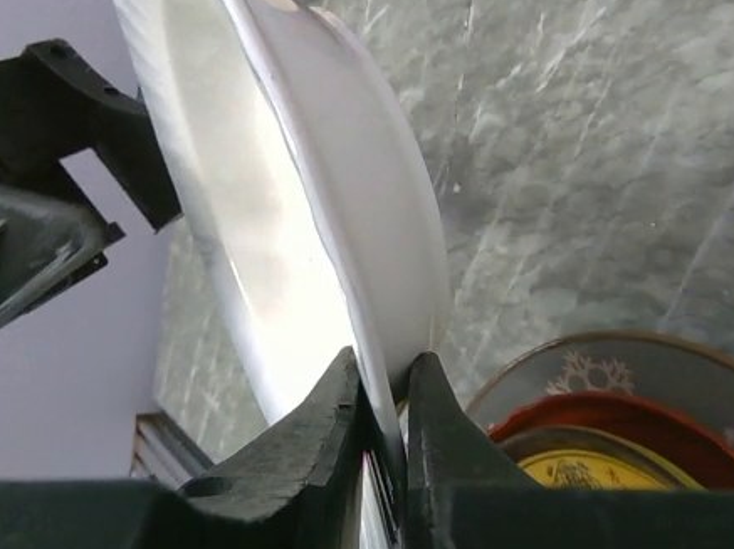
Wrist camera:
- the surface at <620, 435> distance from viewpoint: 21.3 cm
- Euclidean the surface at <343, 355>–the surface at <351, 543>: 5.0 cm
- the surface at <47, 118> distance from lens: 30.8 cm
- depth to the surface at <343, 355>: 13.9 cm
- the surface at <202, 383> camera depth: 64.9 cm
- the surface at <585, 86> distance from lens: 27.5 cm
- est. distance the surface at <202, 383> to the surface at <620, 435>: 50.2 cm
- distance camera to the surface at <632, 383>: 22.3 cm
